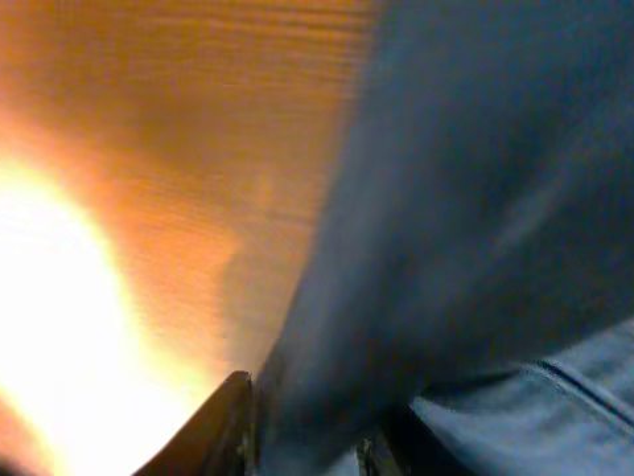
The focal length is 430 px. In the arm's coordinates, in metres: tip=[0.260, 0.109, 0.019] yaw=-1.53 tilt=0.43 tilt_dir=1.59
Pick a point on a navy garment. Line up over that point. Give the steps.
Navy garment: pixel (526, 220)
Spot straight below the gripper: (346, 326)
Gap right in the image ≈ 0.038 m
Gap up in the image ≈ 0.037 m
Image right, in the arm's axes = (cos(yaw), sin(yaw)) = (cos(-1.53), sin(-1.53)) = (0.041, -0.999)
Image up, in the arm's axes = (-sin(yaw), cos(yaw)) = (0.999, 0.041)
Move = gap right × image right + gap up × image up = 0.038 × (0.041, -0.999) + 0.037 × (0.999, 0.041) = (0.039, -0.036) m
Goal = tip + move = (0.260, 0.109) + (0.039, -0.036) = (0.299, 0.073) m
Length of the move = √(0.039² + (-0.036)²) = 0.053 m
Lined up before the move (within 0.02 m)? 0.053 ≥ 0.02, so no
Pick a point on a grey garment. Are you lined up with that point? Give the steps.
Grey garment: pixel (614, 409)
Spot straight below the gripper: (346, 326)
Gap right in the image ≈ 0.064 m
Gap up in the image ≈ -0.003 m
Image right, in the arm's axes = (cos(yaw), sin(yaw)) = (cos(-1.53), sin(-1.53)) = (0.041, -0.999)
Image up, in the arm's axes = (-sin(yaw), cos(yaw)) = (0.999, 0.041)
Move = gap right × image right + gap up × image up = 0.064 × (0.041, -0.999) + (-0.003) × (0.999, 0.041) = (0.000, -0.064) m
Goal = tip + move = (0.260, 0.109) + (0.000, -0.064) = (0.260, 0.045) m
Length of the move = √(0.000² + (-0.064)²) = 0.064 m
Lined up (within 0.02 m)? 0.064 ≥ 0.02, so no
